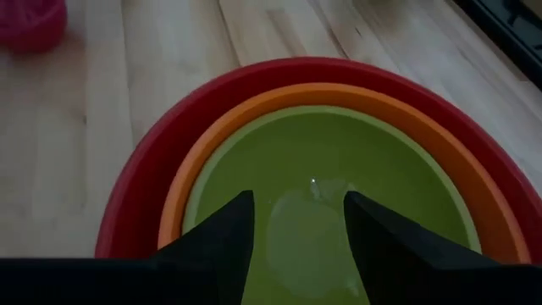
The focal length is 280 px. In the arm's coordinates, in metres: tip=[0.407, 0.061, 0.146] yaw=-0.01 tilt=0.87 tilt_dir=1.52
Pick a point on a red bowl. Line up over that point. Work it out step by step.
Red bowl: pixel (139, 169)
Spot straight below the gripper: (278, 254)
Error right in the image ≈ -0.090 m
Error up in the image ≈ 0.037 m
Image right, in the arm's axes = (cos(yaw), sin(yaw)) = (cos(-0.01), sin(-0.01)) = (1.000, -0.010)
Image up, in the arm's axes = (-sin(yaw), cos(yaw)) = (0.010, 1.000)
Move = error right · image right + error up · image up = -0.090 · (1.000, -0.010) + 0.037 · (0.010, 1.000) = (-0.090, 0.038) m
Goal = tip + move = (0.407, 0.061) + (-0.090, 0.038) = (0.317, 0.099) m
Length of the move = √((-0.090)² + 0.038²) = 0.098 m
Lined up before the move (within 0.02 m)? 0.098 ≥ 0.02, so no
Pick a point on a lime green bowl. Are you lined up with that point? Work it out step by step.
Lime green bowl: pixel (340, 161)
Spot straight below the gripper: (278, 254)
Error right in the image ≈ 0.051 m
Error up in the image ≈ 0.072 m
Image right, in the arm's axes = (cos(yaw), sin(yaw)) = (cos(-0.01), sin(-0.01)) = (1.000, -0.010)
Image up, in the arm's axes = (-sin(yaw), cos(yaw)) = (0.010, 1.000)
Move = error right · image right + error up · image up = 0.051 · (1.000, -0.010) + 0.072 · (0.010, 1.000) = (0.052, 0.071) m
Goal = tip + move = (0.407, 0.061) + (0.052, 0.071) = (0.459, 0.132) m
Length of the move = √(0.052² + 0.071²) = 0.088 m
Lined up (within 0.02 m)? 0.088 ≥ 0.02, so no
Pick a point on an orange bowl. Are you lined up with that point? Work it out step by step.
Orange bowl: pixel (194, 165)
Spot straight below the gripper: (278, 254)
Error right in the image ≈ -0.059 m
Error up in the image ≈ 0.045 m
Image right, in the arm's axes = (cos(yaw), sin(yaw)) = (cos(-0.01), sin(-0.01)) = (1.000, -0.010)
Image up, in the arm's axes = (-sin(yaw), cos(yaw)) = (0.010, 1.000)
Move = error right · image right + error up · image up = -0.059 · (1.000, -0.010) + 0.045 · (0.010, 1.000) = (-0.059, 0.046) m
Goal = tip + move = (0.407, 0.061) + (-0.059, 0.046) = (0.348, 0.107) m
Length of the move = √((-0.059)² + 0.046²) = 0.075 m
Lined up (within 0.02 m)? 0.075 ≥ 0.02, so no
